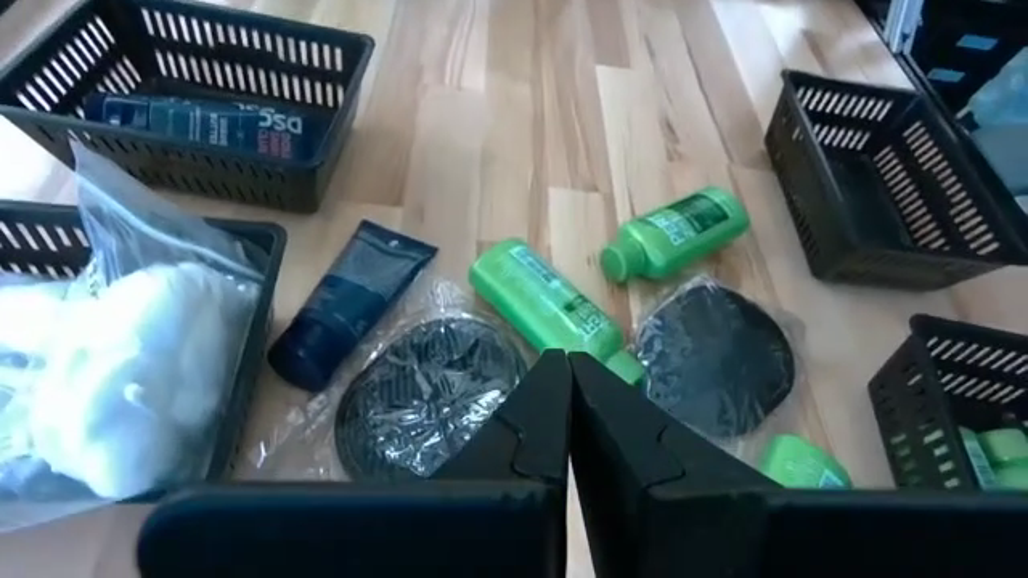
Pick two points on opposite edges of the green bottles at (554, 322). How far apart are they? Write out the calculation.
True size ≈ 3.7 cm
Edges: (533, 347), (581, 293)
Size in the image = √((581 − 533)² + (347 − 293)²) = 72 px
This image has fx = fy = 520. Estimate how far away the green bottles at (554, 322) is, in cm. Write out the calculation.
Depth = focal length × true size / size in the image = 520 × 3.7 / 72 = 26.7 cm
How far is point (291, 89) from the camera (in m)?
0.32
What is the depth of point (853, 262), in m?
0.30
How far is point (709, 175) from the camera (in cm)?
36.5
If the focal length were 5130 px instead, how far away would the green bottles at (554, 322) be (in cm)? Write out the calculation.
Depth = focal length × true size / size in the image = 5130 × 3.7 / 72 = 263.6 cm
